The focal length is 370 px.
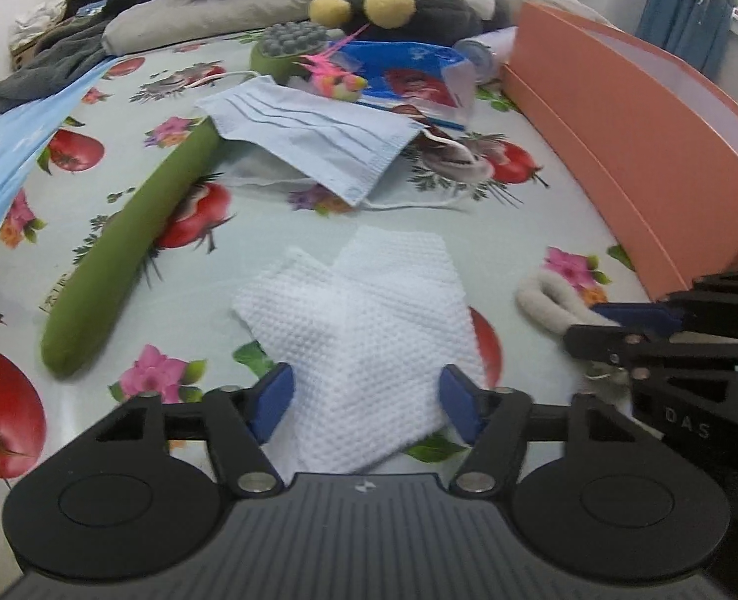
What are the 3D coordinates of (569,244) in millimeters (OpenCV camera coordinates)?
(139, -37, 230)

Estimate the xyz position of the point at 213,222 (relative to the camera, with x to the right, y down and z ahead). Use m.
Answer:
(-0.102, -0.050, 0.225)

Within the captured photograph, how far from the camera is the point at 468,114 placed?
0.315 meters

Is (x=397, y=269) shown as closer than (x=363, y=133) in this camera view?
Yes

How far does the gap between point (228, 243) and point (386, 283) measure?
104 millimetres

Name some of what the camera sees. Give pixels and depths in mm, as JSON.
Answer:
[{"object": "blue face mask", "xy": [314, 133], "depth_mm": 237}, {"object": "white waffle-textured cloth", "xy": [363, 321], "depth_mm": 165}, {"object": "pink toy", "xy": [333, 75], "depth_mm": 259}, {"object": "long green massager", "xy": [130, 242], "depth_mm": 189}, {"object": "salmon-pink open box", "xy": [640, 138], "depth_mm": 193}, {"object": "blue packet", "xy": [408, 78], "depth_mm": 307}]

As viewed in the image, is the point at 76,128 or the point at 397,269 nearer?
the point at 397,269

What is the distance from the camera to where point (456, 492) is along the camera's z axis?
5.8cm

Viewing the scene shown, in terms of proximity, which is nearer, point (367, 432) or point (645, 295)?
point (367, 432)

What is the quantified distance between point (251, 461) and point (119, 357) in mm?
154

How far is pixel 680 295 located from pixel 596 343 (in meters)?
0.055

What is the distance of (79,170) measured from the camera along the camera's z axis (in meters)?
0.241

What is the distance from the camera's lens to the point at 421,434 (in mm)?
147

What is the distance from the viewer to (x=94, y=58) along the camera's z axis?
1.369 feet

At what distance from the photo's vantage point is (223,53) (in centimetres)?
39.5

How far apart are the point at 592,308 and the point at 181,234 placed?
0.258 metres

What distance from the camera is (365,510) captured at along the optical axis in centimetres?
5.3

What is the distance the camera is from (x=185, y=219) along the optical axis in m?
0.226
